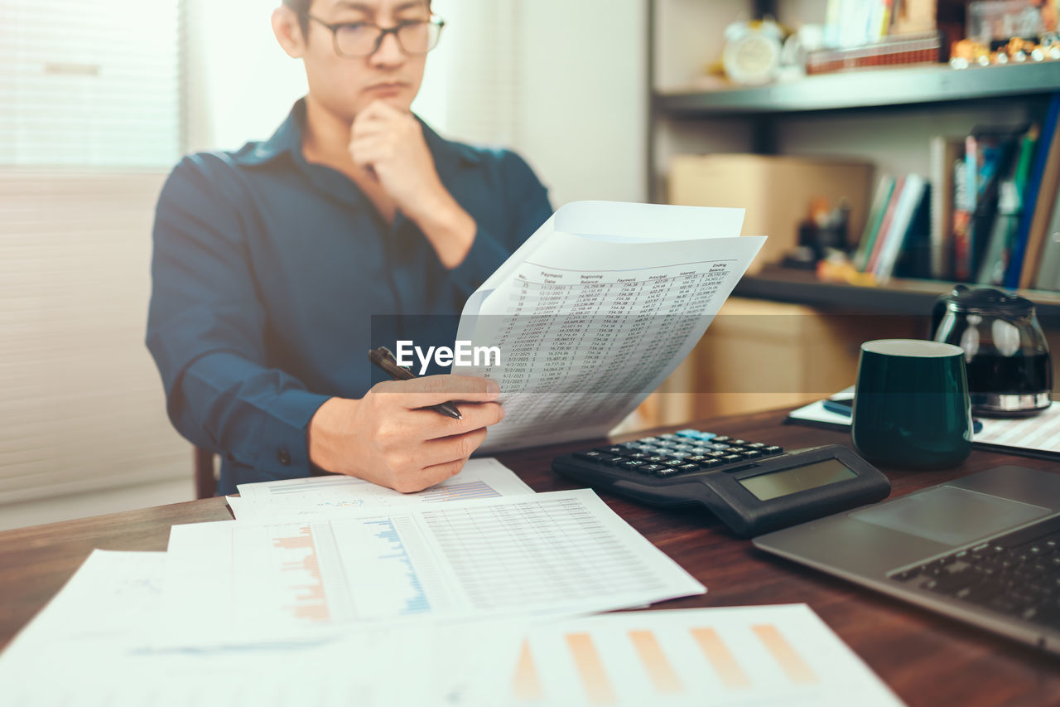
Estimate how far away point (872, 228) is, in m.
2.150
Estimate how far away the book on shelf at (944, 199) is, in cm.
199.1
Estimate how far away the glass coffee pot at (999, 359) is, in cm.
96.4
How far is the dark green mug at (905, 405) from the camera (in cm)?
76.5
